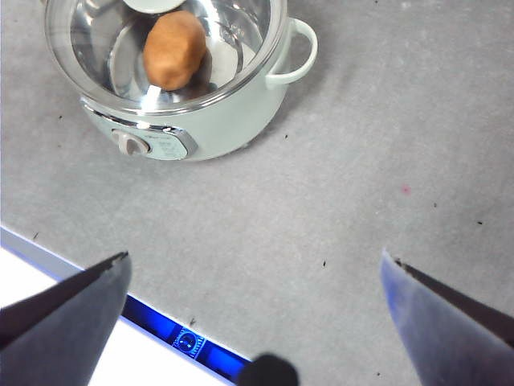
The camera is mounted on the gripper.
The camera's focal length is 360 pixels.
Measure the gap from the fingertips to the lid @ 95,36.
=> 39.4 cm.
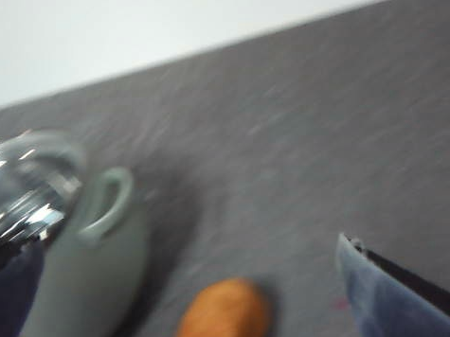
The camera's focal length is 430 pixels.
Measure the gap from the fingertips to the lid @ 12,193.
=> 40.6 cm.
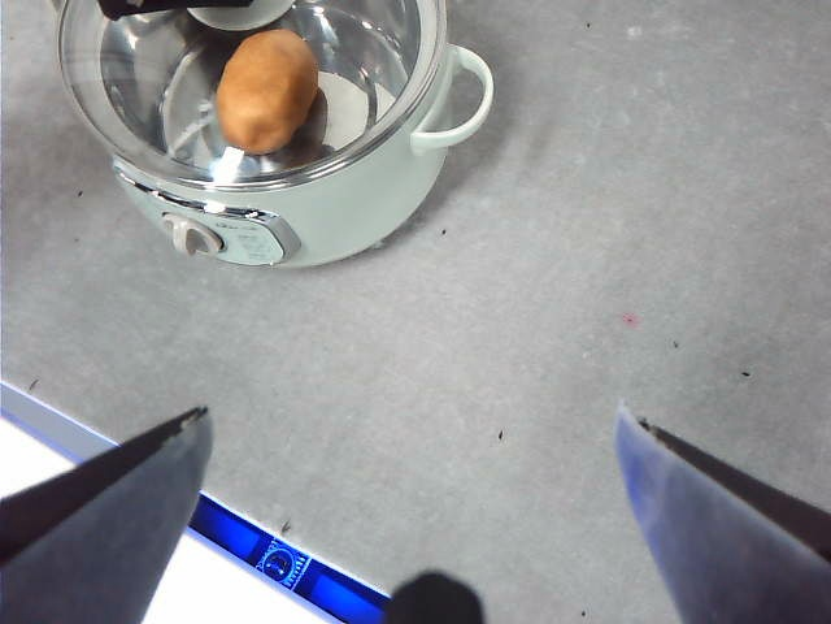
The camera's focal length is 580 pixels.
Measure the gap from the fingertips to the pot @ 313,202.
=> 25.2 cm.
